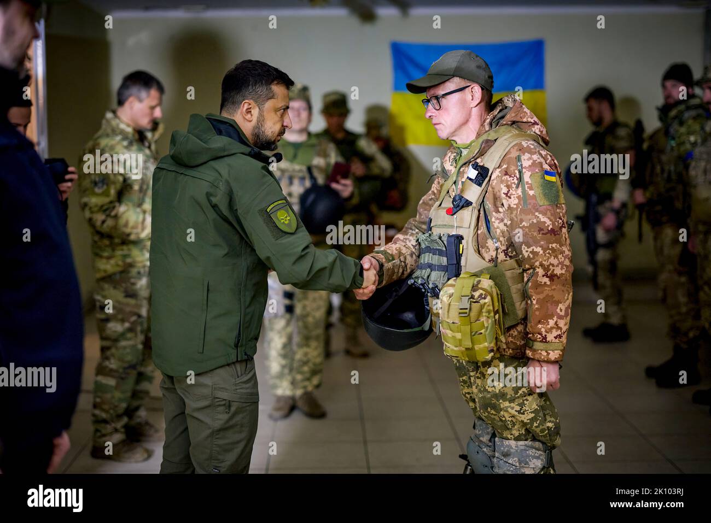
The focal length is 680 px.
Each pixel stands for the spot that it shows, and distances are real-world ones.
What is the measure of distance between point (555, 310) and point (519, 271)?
16 centimetres

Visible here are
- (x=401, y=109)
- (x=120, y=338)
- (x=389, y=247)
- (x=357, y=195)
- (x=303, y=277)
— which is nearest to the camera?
(x=303, y=277)

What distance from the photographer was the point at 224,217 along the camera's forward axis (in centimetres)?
203

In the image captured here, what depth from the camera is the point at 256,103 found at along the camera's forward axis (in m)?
2.12

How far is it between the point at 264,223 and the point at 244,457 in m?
0.74

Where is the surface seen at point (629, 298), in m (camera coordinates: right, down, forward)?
(2.77, 0.38, 6.87)

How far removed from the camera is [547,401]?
2.22m

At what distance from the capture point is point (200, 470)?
2.10m

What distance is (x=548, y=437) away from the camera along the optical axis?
219 centimetres

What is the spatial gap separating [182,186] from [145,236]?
1252 millimetres

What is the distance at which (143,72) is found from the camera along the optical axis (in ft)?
10.6

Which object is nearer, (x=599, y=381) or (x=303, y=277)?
(x=303, y=277)

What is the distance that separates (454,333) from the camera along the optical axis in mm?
2027

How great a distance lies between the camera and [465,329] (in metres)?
2.01

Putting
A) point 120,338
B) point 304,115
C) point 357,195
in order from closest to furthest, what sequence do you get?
1. point 120,338
2. point 304,115
3. point 357,195

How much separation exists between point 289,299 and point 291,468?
1.04m

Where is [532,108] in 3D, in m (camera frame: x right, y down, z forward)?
(1.34, -1.16, 5.12)

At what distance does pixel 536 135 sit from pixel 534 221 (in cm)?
31

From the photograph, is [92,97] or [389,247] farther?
[92,97]

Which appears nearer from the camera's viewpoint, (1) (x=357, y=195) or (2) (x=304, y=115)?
(2) (x=304, y=115)

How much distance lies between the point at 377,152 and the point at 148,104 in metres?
2.25

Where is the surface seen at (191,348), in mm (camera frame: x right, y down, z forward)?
(-499, 267, 2066)

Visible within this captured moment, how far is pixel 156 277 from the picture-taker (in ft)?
7.06
